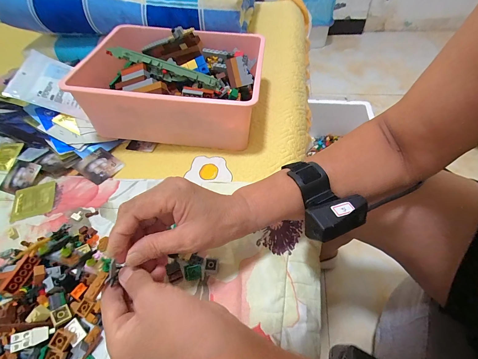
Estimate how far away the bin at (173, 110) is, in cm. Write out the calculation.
Edge pixels: (63, 79), (258, 97)
Physical size ≈ 37.9 cm
Apparent size = sqrt((258 - 63)^2 + (97 - 79)^2) = 196 px
Focal length ≈ 240 px
Depth = focal length * physical size / apparent size = 240 * 37.9 / 196 = 46.4 cm
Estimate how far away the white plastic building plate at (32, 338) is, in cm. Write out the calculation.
Edge pixels: (9, 344), (49, 333)
Physical size ≈ 4.3 cm
Apparent size = sqrt((49 - 9)^2 + (344 - 333)^2) = 41 px
Depth = focal length * physical size / apparent size = 240 * 4.3 / 41 = 25.2 cm
